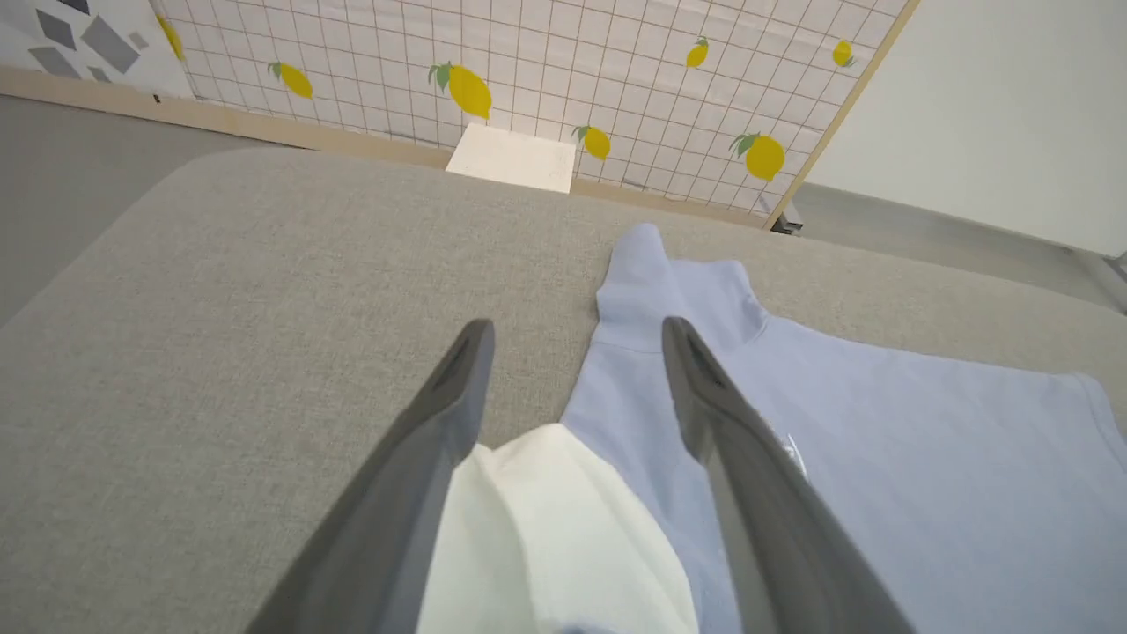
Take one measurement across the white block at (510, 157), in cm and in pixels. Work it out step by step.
Physical size ≈ 21.8 cm
Edges: (457, 146), (572, 170)
Size in pixels = sqrt((572 - 457)^2 + (170 - 146)^2) = 117 px
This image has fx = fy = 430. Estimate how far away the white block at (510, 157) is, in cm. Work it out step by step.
Depth = focal length * physical size / size in pixels = 430 * 21.8 / 117 = 80.1 cm
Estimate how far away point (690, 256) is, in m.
0.360
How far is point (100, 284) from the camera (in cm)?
26.3
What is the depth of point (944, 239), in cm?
118.5
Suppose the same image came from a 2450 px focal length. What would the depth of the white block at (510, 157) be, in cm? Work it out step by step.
Depth = focal length * physical size / size in pixels = 2450 * 21.8 / 117 = 456.5 cm
